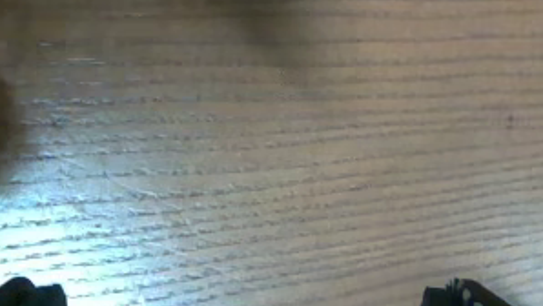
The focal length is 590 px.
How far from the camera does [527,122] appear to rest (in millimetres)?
178

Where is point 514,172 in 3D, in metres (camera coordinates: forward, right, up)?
(0.182, 0.073, -0.005)

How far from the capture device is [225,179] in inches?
5.36

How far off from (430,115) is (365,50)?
30 millimetres

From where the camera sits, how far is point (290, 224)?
14.9 cm

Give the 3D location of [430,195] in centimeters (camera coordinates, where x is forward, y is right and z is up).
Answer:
(16.9, 4.4, -1.2)

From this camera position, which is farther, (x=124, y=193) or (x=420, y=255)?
(x=420, y=255)

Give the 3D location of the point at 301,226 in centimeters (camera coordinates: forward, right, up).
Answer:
(15.1, 0.7, -1.8)

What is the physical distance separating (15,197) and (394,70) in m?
0.093

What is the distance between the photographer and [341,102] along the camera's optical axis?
0.475ft

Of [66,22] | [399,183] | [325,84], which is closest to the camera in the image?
[66,22]

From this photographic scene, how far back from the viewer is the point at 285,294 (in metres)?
0.155

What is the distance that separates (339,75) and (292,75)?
0.013m

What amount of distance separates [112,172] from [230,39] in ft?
0.124

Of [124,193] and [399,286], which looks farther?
[399,286]

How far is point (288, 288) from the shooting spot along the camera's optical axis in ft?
0.510

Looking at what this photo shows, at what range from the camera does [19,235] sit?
118 mm

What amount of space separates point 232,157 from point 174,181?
0.57 inches

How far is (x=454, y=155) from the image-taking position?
16.8 centimetres

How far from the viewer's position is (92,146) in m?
0.119

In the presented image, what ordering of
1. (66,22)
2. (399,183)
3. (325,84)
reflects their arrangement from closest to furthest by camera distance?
(66,22) → (325,84) → (399,183)

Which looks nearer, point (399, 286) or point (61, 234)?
point (61, 234)
